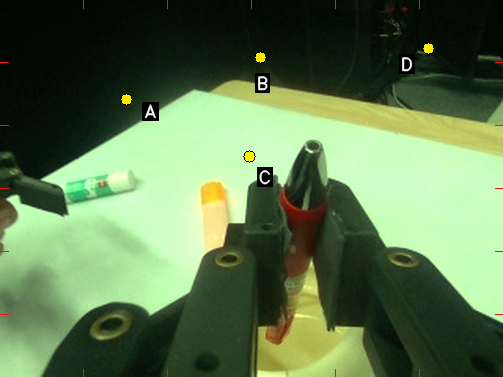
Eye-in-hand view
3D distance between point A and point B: 77.0 centimeters.
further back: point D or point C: Point D.
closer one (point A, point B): Point A.
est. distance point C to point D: 182.9 centimeters.
